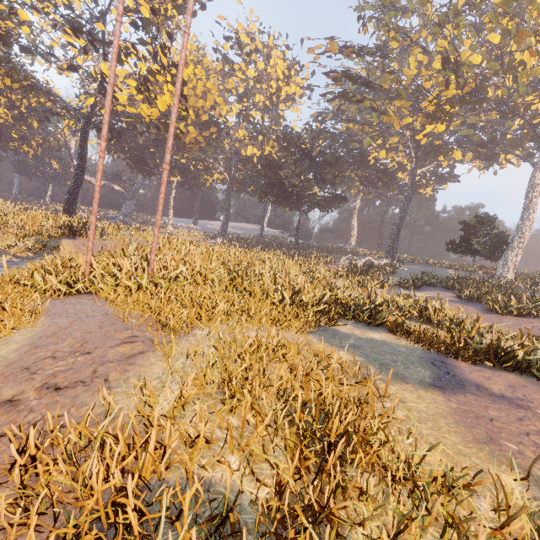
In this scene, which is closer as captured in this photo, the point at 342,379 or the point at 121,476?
the point at 121,476

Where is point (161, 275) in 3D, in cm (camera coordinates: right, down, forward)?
(-367, 19, 915)

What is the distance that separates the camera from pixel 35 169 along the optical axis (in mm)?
63406

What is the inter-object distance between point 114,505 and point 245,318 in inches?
179

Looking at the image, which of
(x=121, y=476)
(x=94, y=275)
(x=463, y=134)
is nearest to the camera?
(x=121, y=476)

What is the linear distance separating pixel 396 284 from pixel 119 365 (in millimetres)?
20461

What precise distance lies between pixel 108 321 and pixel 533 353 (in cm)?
995

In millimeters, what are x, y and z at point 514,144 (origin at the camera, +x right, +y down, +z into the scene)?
(25628, -13146, 28328)

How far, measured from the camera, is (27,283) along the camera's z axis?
8812mm

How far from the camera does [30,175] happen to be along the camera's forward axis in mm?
64375

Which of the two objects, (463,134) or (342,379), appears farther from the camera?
(463,134)

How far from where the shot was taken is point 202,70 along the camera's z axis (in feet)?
88.0

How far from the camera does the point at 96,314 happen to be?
6430 millimetres

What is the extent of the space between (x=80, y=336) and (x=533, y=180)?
32.6 metres

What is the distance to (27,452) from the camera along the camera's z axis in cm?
276

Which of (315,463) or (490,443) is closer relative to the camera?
(315,463)

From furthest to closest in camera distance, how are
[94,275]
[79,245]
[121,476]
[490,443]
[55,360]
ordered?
[79,245] > [94,275] > [55,360] > [490,443] > [121,476]

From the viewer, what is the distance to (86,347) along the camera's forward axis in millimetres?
4918

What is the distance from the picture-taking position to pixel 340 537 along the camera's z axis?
2012 millimetres

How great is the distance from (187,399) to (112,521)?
1.34 m

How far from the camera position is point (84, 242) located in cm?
1912

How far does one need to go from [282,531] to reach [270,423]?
45.9 inches

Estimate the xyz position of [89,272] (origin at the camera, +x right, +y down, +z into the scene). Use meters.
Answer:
(-5.98, 0.10, 8.96)
